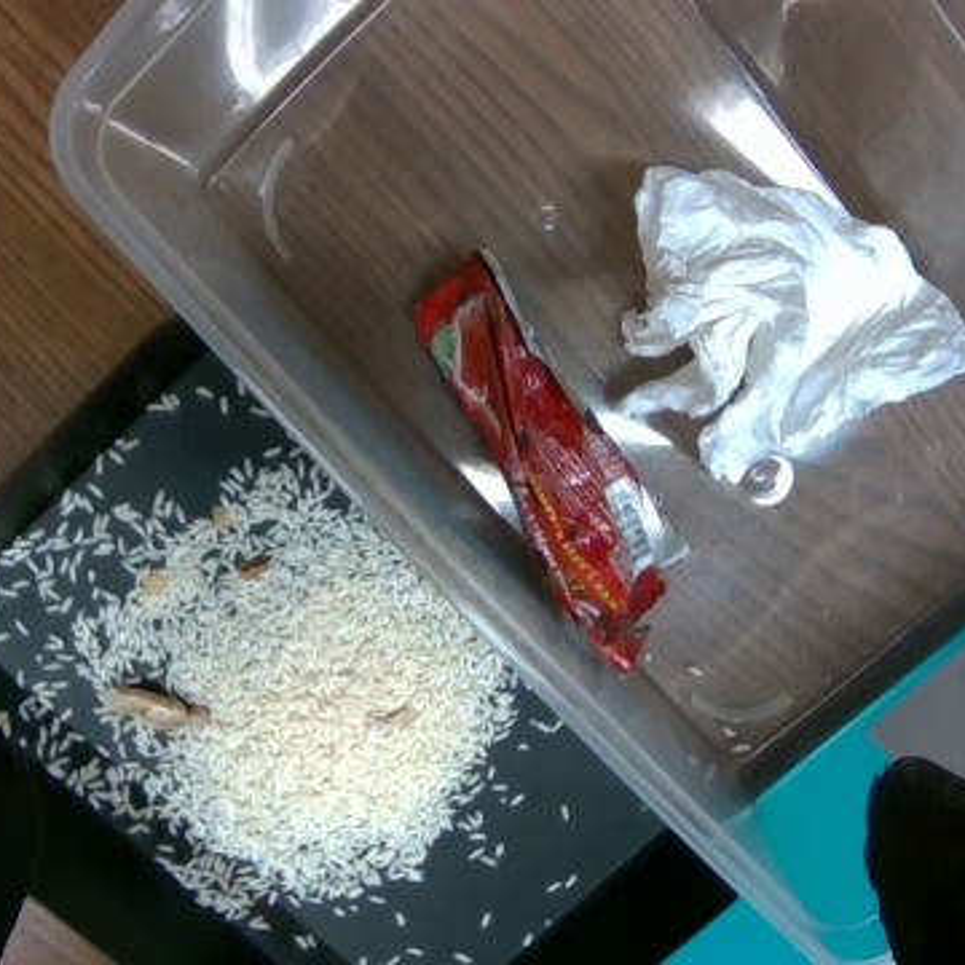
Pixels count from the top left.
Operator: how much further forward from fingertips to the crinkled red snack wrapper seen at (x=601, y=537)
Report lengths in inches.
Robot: 7.2 in or so.
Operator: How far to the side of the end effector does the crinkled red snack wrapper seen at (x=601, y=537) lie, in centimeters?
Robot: My estimate is 4.7 cm to the right.
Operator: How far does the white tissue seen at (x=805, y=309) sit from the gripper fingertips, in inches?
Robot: Roughly 7.8 in.
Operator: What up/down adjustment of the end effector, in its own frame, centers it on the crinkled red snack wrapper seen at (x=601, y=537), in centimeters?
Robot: Go 7.1 cm down.
